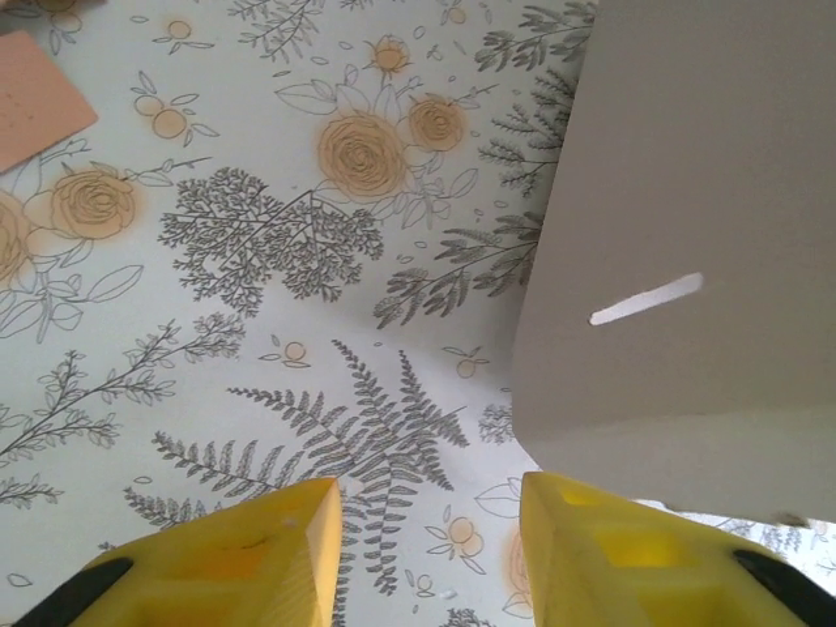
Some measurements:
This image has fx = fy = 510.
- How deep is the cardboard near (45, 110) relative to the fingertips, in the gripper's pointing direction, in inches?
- ~4.9 in
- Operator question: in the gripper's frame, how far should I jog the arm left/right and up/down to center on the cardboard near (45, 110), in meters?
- 0.137 m left; 0.059 m up
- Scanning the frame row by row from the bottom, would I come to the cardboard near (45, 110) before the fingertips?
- no
